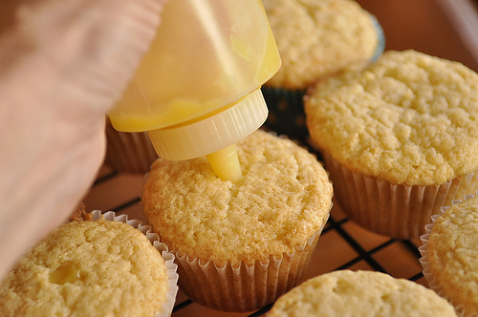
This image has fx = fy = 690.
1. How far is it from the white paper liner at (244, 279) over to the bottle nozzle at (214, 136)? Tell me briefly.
It's about 6.3 cm.
